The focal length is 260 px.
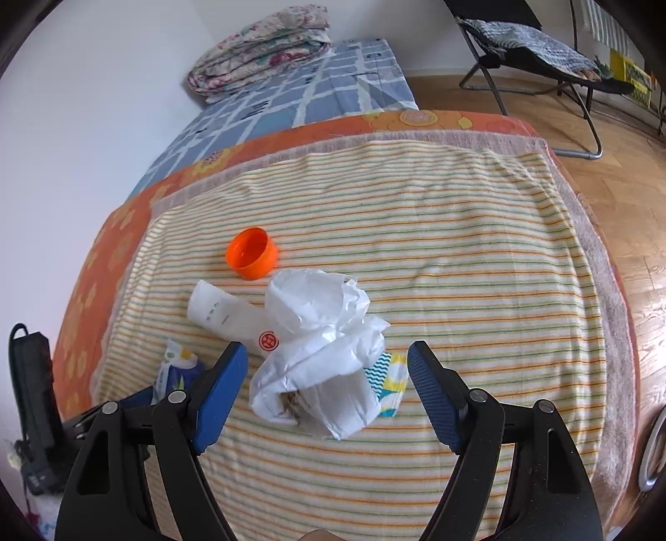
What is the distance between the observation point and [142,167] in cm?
77.6

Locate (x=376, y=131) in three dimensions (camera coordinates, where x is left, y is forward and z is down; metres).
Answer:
(-0.071, 0.326, -0.211)

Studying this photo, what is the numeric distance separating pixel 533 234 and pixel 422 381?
0.593 ft

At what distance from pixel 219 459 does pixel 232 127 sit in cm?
75.2

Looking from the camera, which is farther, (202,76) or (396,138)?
(202,76)

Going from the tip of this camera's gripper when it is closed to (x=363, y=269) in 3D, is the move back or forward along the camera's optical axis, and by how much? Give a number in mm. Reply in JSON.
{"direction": "forward", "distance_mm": 73}

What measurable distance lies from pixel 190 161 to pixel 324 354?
695 millimetres

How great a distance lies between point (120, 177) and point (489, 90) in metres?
1.738

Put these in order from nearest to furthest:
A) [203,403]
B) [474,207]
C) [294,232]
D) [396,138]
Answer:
[203,403], [474,207], [294,232], [396,138]

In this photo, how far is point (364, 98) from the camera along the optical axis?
1.446ft

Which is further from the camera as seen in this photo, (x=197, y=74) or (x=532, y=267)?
(x=197, y=74)

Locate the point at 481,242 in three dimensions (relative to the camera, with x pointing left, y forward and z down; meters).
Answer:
(-0.126, 0.181, -0.028)

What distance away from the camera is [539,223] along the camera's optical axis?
0.561ft

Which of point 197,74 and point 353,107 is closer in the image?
point 353,107

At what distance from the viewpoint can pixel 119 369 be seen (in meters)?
0.232

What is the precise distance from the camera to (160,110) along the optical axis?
2.613 feet

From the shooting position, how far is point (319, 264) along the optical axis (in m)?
0.217

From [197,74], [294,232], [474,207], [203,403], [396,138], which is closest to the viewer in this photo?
[203,403]

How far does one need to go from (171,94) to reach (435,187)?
1.316 m

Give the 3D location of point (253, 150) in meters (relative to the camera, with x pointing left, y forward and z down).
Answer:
(0.130, 0.399, -0.222)

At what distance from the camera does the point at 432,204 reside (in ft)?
0.697

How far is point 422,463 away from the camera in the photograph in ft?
0.401

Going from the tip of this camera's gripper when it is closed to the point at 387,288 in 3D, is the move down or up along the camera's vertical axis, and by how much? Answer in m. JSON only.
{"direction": "up", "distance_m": 0.028}

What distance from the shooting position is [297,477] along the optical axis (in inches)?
5.39

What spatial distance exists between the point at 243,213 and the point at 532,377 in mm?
322

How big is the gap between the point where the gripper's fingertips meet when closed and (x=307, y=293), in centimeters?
3.0

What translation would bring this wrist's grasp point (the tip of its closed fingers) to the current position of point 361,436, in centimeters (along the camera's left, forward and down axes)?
(-2.1, 1.3, 6.8)
